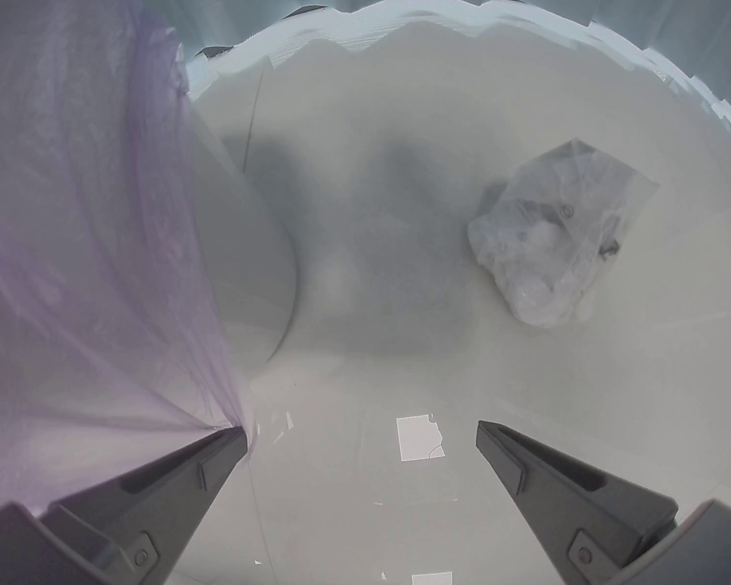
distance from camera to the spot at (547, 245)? 136 millimetres.
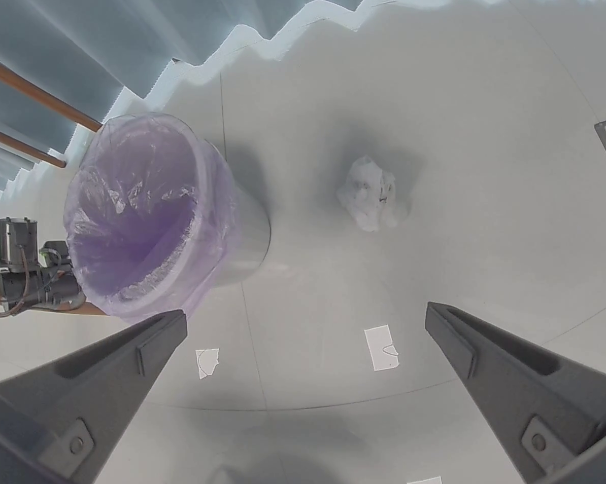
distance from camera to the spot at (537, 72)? 364 millimetres.
